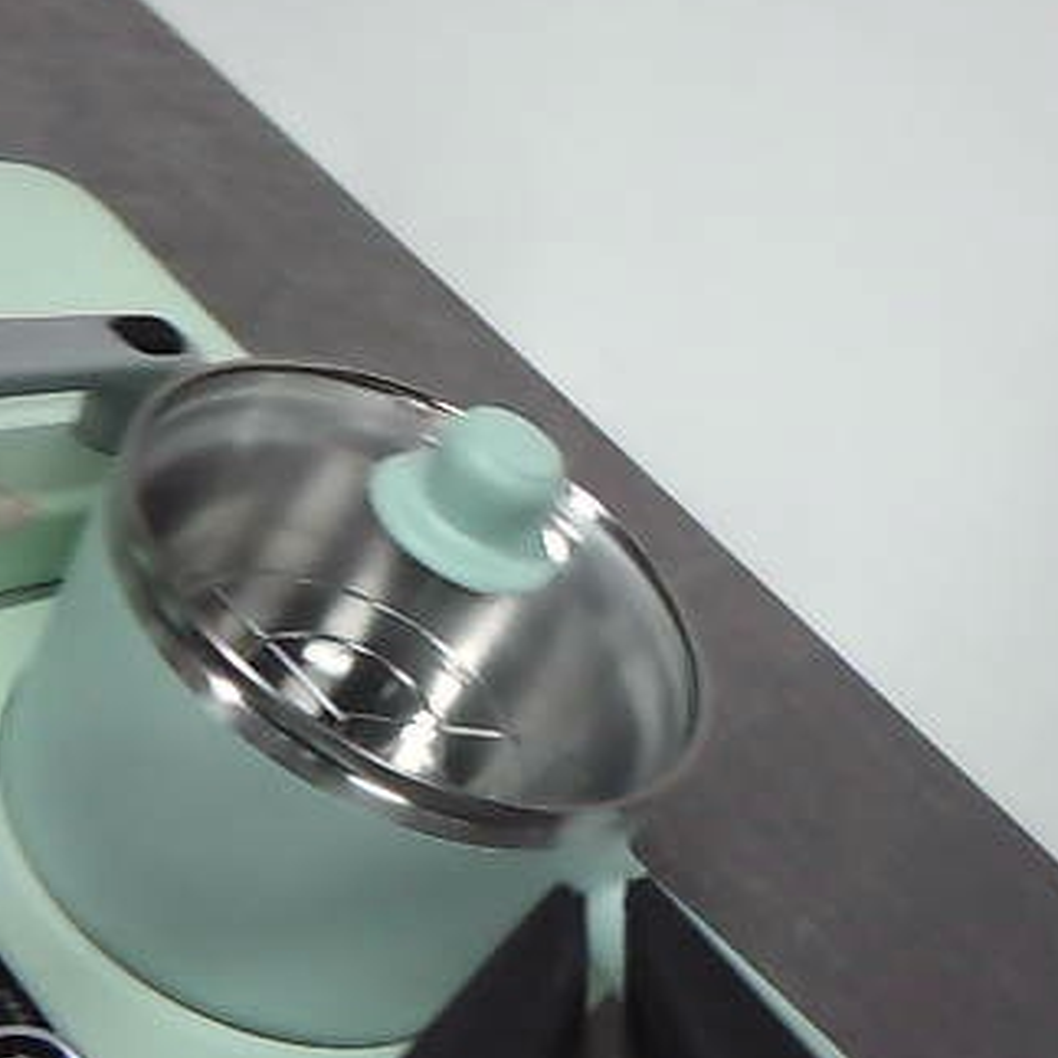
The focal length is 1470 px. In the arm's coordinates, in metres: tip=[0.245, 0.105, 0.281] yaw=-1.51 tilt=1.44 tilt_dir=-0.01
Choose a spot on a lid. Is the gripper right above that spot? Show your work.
Lid: at (414, 617)
Where the gripper would land: below the picture
Offset right in the picture ≈ 0.017 m
Offset up in the picture ≈ 0.268 m
Picture right, in the arm's axes = (cos(yaw), sin(yaw)) = (cos(-1.51), sin(-1.51)) = (0.061, -0.998)
Picture up, in the arm's axes = (-sin(yaw), cos(yaw)) = (0.998, 0.061)
Move = offset right * picture right + offset up * picture up = 0.017 * (0.061, -0.998) + 0.268 * (0.998, 0.061) = (0.269, -0.001) m
Target = tip + move = (0.245, 0.105) + (0.269, -0.001) = (0.514, 0.104) m
Length of the move = sqrt(0.269^2 + (-0.001)^2) = 0.269 m
Lined up (within 0.02 m)? 0.269 >= 0.02, so no
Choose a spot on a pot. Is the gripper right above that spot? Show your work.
Pot: at (247, 833)
Where the gripper would land: below the picture
Offset right in the picture ≈ -0.008 m
Offset up in the picture ≈ 0.159 m
Picture right, in the arm's axes = (cos(yaw), sin(yaw)) = (cos(-1.51), sin(-1.51)) = (0.061, -0.998)
Picture up, in the arm's axes = (-sin(yaw), cos(yaw)) = (0.998, 0.061)
Move = offset right * picture right + offset up * picture up = -0.008 * (0.061, -0.998) + 0.159 * (0.998, 0.061) = (0.158, 0.018) m
Target = tip + move = (0.245, 0.105) + (0.158, 0.018) = (0.403, 0.123) m
Length of the move = sqrt(0.158^2 + 0.018^2) = 0.159 m
Lined up (within 0.02 m)? 0.159 >= 0.02, so no
